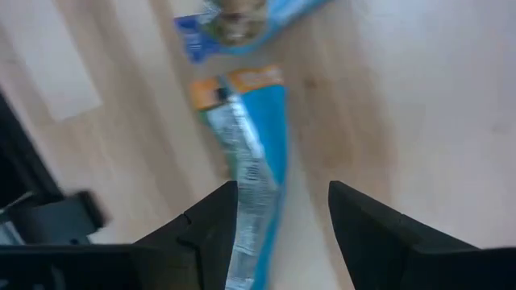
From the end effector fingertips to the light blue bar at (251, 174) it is 1.9 centimeters.
